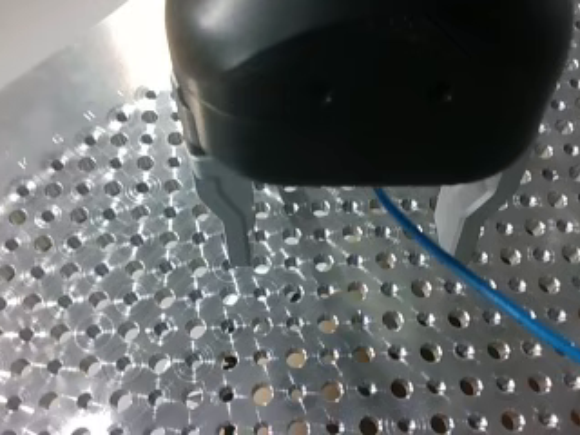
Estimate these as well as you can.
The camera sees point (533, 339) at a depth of 22.8 cm.
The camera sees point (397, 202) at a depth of 26.1 cm.
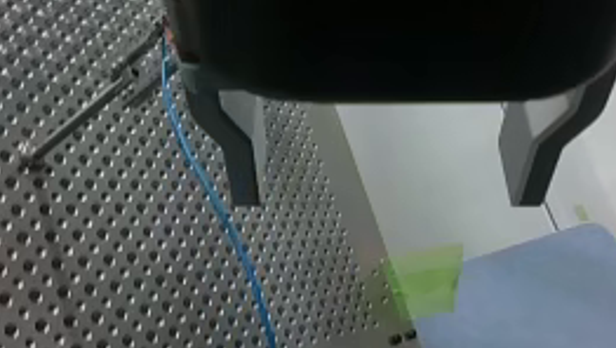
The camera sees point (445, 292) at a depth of 76.3 cm.
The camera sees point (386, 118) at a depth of 128.5 cm.
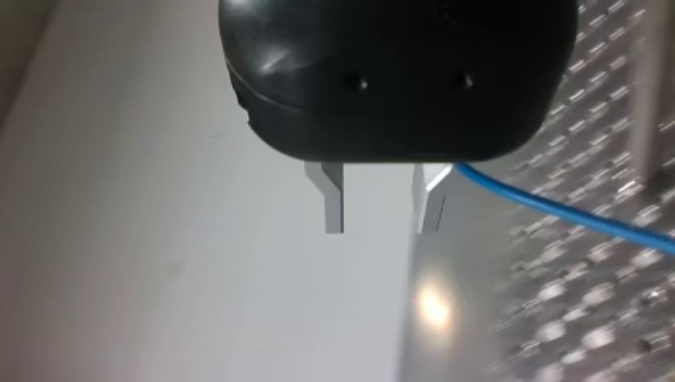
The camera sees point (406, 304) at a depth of 26.0 cm.
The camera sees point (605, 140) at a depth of 24.8 cm.
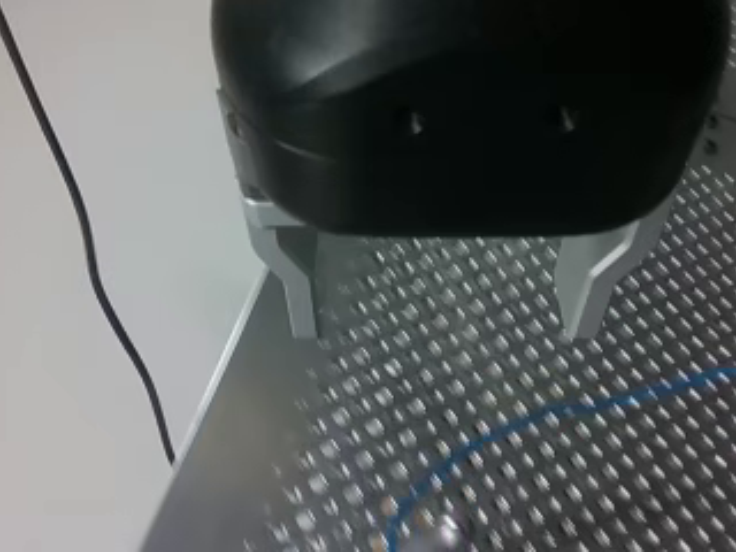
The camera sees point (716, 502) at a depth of 40.7 cm.
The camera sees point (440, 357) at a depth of 42.1 cm.
